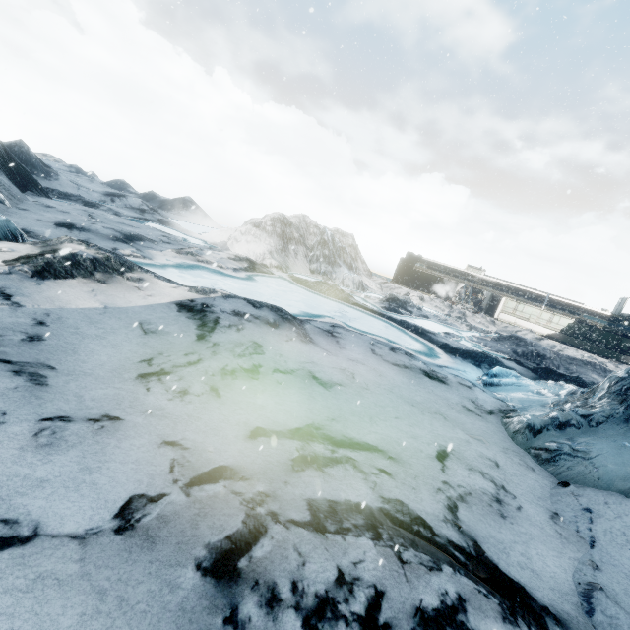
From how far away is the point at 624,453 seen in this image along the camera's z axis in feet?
24.8

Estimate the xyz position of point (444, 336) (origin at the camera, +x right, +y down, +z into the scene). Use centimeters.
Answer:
(918, 150, 2233)

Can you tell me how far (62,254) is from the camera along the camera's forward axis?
10352 mm

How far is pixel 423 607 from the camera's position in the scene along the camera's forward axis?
332 centimetres

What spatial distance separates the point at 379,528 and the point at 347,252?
1420 inches

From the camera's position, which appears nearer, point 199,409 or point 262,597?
point 262,597

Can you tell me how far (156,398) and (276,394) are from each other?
2690mm

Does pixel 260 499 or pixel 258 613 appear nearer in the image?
pixel 258 613

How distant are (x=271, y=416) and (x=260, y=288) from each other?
14547mm

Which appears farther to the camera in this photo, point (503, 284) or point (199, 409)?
point (503, 284)

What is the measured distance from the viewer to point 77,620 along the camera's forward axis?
2715mm

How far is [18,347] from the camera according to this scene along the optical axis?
6141mm

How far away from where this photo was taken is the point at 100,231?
1852 centimetres

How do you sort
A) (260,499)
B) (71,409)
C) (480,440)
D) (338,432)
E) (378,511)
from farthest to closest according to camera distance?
1. (480,440)
2. (338,432)
3. (71,409)
4. (378,511)
5. (260,499)

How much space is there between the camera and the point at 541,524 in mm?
5879

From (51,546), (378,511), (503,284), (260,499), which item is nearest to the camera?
(51,546)

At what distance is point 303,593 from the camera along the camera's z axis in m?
3.18

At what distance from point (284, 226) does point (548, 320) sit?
103ft

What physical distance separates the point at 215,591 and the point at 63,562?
149 centimetres

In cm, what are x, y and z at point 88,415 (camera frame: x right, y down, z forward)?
(-359, 160, 498)

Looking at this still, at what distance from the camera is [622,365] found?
3020 centimetres

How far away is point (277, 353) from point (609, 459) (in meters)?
8.72

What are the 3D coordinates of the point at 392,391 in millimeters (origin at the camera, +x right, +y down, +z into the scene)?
(2442, 2411, 9953)
